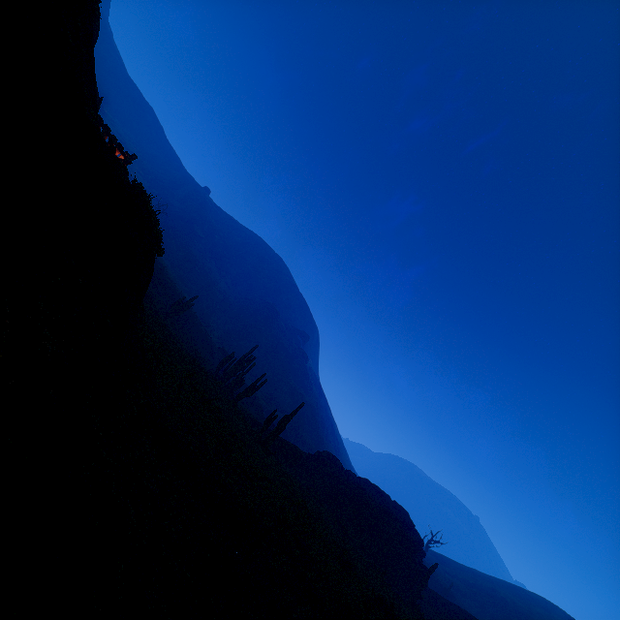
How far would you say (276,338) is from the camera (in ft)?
253

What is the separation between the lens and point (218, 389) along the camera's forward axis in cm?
2431

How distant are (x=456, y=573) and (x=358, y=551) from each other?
212 feet

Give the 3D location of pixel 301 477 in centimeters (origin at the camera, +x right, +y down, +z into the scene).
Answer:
(-70, 1424, 2642)

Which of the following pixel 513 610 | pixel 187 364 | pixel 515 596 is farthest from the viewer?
pixel 515 596

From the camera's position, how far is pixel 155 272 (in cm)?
3953

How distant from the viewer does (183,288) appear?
61.0m

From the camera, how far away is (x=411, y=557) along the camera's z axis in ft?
85.8

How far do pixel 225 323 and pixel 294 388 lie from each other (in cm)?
2079

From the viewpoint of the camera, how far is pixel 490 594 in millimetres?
60406

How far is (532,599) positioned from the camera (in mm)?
65125

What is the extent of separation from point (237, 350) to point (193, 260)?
972 inches

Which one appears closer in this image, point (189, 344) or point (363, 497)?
point (363, 497)

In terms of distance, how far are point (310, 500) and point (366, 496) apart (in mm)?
9137

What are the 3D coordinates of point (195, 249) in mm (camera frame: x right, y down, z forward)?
(-28815, -15198, 77812)

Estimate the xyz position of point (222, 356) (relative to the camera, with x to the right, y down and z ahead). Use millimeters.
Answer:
(-13602, 7289, 48094)

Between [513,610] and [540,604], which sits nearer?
[513,610]

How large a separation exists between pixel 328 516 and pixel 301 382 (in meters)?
53.7

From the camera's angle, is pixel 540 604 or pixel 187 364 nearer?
pixel 187 364

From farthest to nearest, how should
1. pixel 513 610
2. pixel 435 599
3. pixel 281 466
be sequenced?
pixel 513 610, pixel 435 599, pixel 281 466

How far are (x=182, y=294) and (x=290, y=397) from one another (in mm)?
29068

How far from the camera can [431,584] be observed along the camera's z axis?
50.4 metres

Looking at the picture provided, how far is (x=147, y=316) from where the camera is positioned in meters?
21.0
